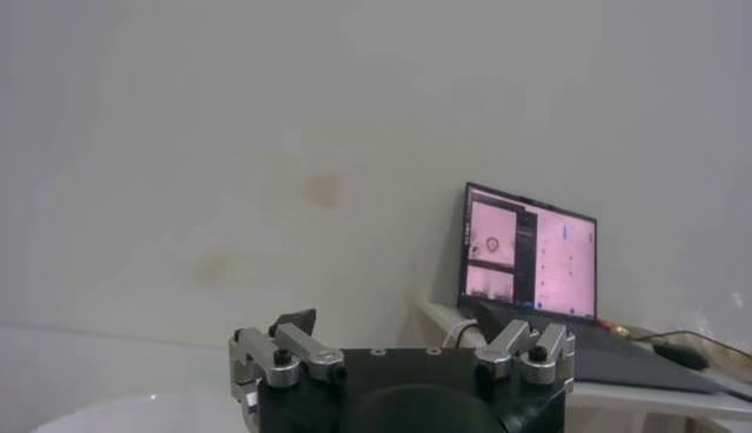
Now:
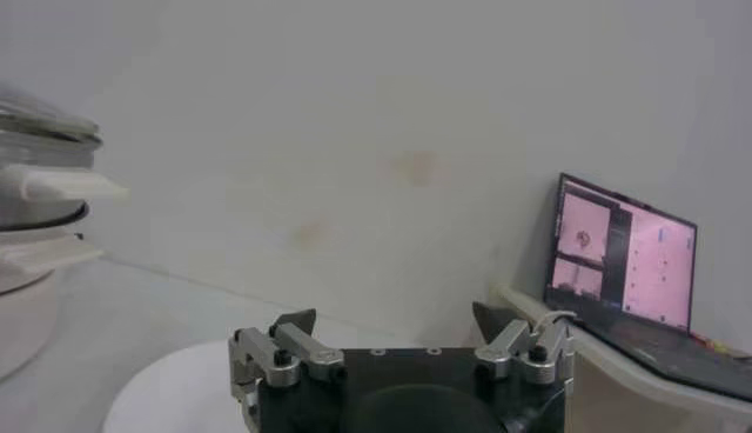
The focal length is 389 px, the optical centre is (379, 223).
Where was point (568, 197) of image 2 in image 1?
[475, 205]
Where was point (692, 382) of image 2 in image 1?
[580, 378]
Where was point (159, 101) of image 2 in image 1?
[29, 143]
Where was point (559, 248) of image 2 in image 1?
[470, 256]
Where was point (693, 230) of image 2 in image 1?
[593, 224]
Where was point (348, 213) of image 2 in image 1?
[257, 242]
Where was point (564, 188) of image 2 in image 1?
[471, 197]
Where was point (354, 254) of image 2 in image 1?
[267, 283]
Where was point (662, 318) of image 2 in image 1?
[571, 310]
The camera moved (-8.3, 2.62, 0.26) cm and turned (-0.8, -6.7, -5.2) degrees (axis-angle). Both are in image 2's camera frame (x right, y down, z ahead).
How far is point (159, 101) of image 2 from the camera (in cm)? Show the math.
Match in image 1: (29, 143)
Lens distortion: small
Without the rotation = (29, 143) rotated by (0.8, 6.7, 5.2) degrees = (111, 118)
Disparity in x = 111 − 159 = -48 px
Pixels from centre = 111 − 379 = -268 px
Depth = (focal length × move right − pixels from centre × move ahead) / disparity = (389 × (-8.3) − (-268) × 0.26) / (-48) = (-3228.7 − (-69.68)) / (-48) = -3159.02 / (-48) = 65.8 cm
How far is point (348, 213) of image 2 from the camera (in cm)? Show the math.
Match in image 1: (257, 242)
Lens distortion: small
Without the rotation = (257, 242) rotated by (0.8, 6.7, 5.2) degrees = (304, 227)
Disparity in x = 304 − 348 = -44 px
Pixels from centre = 304 − 379 = -75 px
Depth = (focal length × move right − pixels from centre × move ahead) / disparity = (389 × (-8.3) − (-75) × 0.26) / (-44) = (-3228.7 − (-19.5)) / (-44) = -3209.2 / (-44) = 72.9 cm
